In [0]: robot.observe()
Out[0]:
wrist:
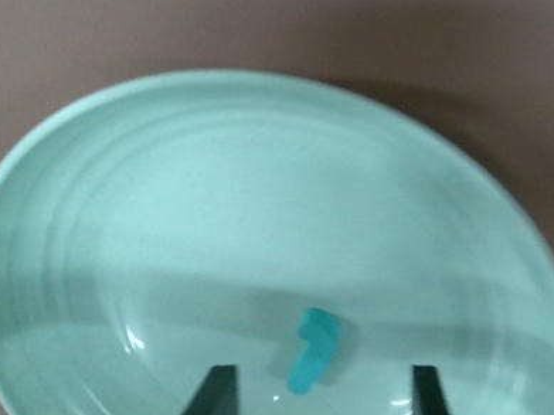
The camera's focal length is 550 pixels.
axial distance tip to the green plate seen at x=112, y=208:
22 mm
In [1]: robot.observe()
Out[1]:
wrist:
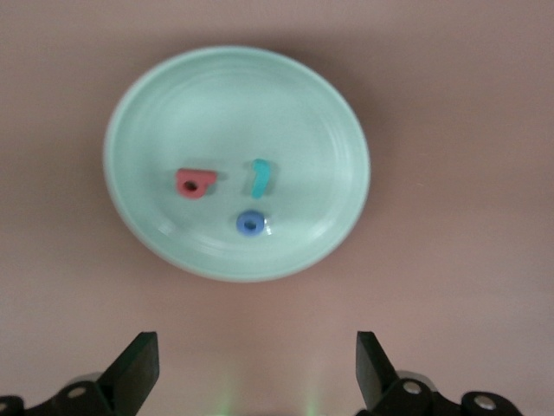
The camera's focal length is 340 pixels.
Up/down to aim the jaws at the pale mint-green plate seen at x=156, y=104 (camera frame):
Up
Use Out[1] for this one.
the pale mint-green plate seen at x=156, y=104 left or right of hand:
Left
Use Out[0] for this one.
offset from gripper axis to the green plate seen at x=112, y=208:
71 mm left, then 53 mm up
